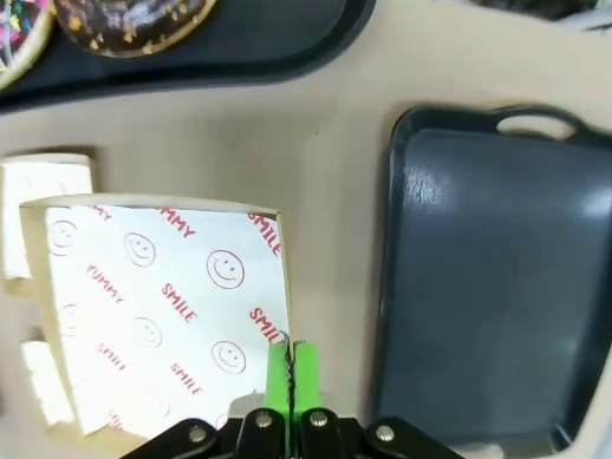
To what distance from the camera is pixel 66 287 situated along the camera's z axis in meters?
0.185

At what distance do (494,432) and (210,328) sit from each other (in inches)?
17.18

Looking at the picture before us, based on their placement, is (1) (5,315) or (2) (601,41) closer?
(2) (601,41)

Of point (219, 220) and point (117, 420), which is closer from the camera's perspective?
point (219, 220)

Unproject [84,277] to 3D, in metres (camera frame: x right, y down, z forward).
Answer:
(-0.101, 0.021, 0.178)

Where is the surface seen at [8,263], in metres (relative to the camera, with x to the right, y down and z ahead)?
(-0.333, 0.034, 0.399)

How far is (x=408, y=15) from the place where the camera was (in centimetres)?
34.2

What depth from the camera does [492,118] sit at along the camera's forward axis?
341 millimetres

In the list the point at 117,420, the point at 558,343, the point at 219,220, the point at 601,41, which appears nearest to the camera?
the point at 219,220

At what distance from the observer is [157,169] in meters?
0.376

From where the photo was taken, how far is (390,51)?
35.0 centimetres

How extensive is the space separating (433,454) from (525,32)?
39.5cm

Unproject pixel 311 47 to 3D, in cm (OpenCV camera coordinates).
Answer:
(0.6, -15.6, 34.6)

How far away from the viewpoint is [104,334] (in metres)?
0.182

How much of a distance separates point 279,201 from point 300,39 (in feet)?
0.476

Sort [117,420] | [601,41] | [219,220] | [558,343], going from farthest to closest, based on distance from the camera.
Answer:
[558,343] → [601,41] → [117,420] → [219,220]

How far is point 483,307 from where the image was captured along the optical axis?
402 millimetres

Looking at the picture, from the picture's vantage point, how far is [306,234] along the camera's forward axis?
0.391 m

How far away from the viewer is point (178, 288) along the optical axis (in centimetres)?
16.6

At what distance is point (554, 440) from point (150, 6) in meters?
0.650

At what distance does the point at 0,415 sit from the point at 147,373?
494 millimetres

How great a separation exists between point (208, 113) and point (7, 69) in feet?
0.683

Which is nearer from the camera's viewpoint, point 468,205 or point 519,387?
point 468,205
